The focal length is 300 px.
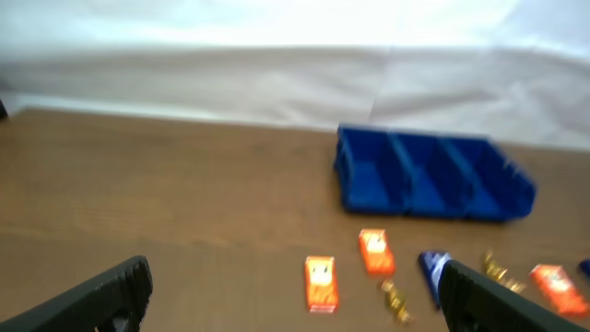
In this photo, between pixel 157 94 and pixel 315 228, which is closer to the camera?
pixel 315 228

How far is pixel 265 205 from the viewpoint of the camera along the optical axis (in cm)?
49.2

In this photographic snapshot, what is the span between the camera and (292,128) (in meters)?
0.709

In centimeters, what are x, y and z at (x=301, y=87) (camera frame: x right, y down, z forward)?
(2.9, -17.3, 64.9)

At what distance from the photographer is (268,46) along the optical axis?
0.599m

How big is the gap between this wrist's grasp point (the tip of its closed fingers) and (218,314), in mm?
290

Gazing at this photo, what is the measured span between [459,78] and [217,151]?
0.533 meters

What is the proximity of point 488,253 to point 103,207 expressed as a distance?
0.588 m

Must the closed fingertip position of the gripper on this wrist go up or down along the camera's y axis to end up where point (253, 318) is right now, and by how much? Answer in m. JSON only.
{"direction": "down", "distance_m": 0.138}

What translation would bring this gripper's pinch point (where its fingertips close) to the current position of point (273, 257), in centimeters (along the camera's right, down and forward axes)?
(-2.1, 8.9, 31.5)

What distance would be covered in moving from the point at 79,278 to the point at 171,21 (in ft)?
1.555

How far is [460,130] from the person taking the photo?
71.4cm

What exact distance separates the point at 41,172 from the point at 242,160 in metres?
0.344

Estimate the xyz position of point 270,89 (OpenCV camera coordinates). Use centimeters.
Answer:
(-3.9, -16.9, 65.6)

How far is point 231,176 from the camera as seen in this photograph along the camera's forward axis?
1.790 feet

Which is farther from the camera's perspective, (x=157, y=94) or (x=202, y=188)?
(x=157, y=94)

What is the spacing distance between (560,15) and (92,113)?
38.86 inches

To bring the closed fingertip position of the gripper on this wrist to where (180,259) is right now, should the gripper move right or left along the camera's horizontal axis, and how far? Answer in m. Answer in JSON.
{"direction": "left", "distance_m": 0.144}

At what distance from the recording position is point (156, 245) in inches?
16.08

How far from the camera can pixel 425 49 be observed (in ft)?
1.949

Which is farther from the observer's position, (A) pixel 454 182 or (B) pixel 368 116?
(B) pixel 368 116

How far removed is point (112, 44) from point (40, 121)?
0.759ft

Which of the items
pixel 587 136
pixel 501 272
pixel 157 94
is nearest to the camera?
pixel 501 272

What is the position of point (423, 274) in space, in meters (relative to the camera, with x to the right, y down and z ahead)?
(0.186, 0.148, 0.409)

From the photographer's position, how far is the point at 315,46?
0.595 m

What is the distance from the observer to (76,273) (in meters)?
0.364

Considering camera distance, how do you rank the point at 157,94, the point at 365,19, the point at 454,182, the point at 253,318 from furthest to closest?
the point at 157,94, the point at 365,19, the point at 454,182, the point at 253,318
